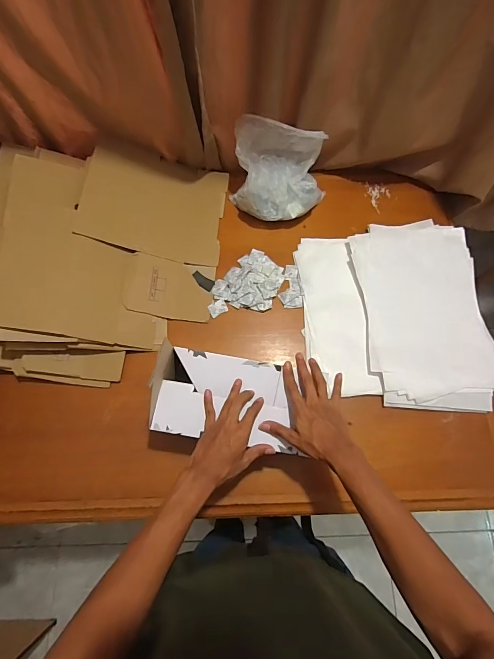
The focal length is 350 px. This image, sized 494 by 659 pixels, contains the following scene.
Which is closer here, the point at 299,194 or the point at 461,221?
the point at 299,194

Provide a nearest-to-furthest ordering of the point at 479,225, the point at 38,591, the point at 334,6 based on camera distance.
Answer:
1. the point at 334,6
2. the point at 479,225
3. the point at 38,591

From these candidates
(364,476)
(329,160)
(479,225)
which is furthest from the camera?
(479,225)

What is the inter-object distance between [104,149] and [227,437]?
69.7 centimetres

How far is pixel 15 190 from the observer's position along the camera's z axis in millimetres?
709

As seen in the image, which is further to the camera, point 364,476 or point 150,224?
point 150,224

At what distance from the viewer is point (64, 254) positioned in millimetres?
713

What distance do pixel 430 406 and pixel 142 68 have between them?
0.832 meters

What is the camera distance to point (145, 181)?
82.1cm

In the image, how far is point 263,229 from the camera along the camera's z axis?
2.797 ft

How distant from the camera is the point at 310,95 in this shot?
69.1cm

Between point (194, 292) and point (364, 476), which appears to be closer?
point (364, 476)

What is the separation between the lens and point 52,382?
0.720 meters

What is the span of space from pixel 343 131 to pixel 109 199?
534 mm

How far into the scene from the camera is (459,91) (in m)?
0.665

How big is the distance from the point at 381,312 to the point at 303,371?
0.873 feet

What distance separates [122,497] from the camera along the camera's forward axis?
2.214 feet

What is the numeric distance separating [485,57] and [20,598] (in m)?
2.051

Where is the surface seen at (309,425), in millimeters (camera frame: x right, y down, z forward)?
(100, 153, 556)

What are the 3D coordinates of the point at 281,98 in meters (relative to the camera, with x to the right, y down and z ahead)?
(0.069, -0.459, 0.695)

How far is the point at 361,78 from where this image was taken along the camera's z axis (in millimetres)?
653

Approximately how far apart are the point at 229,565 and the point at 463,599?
0.256 metres

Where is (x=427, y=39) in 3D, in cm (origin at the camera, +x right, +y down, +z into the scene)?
(29.2, -47.0, 56.7)
